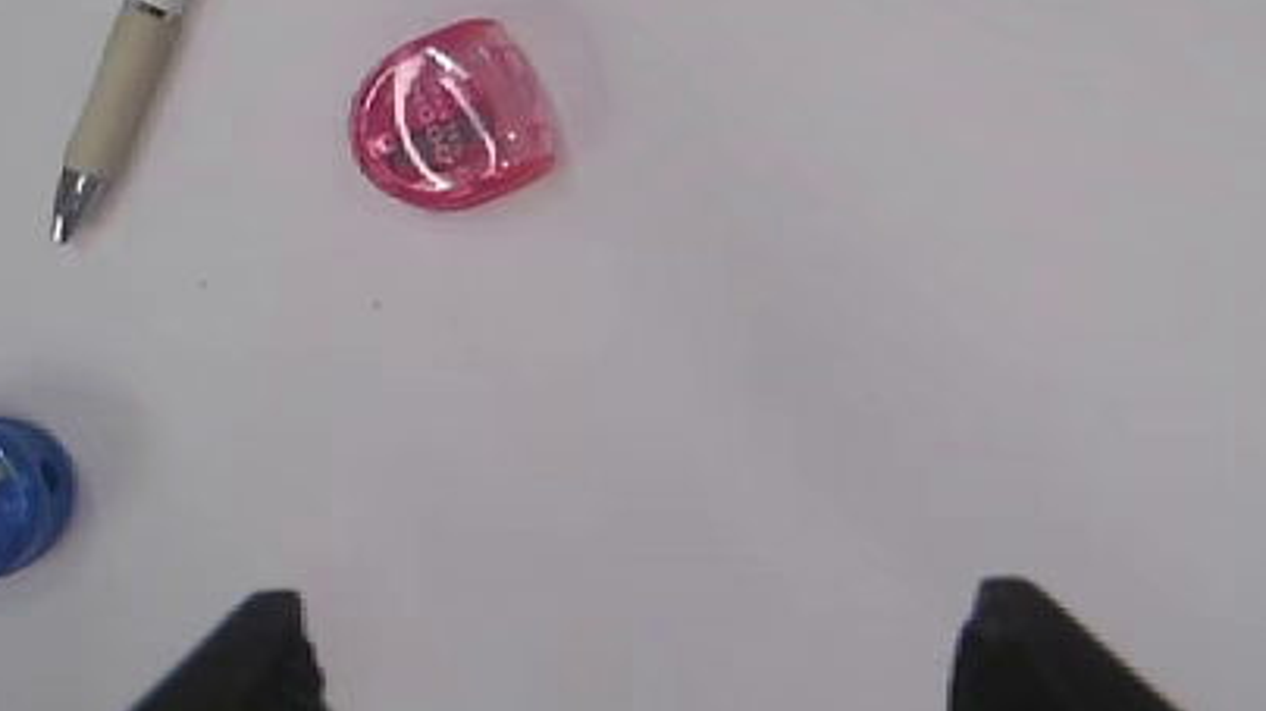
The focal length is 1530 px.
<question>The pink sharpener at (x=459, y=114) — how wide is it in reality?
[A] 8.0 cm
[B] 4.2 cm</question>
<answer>[B]</answer>
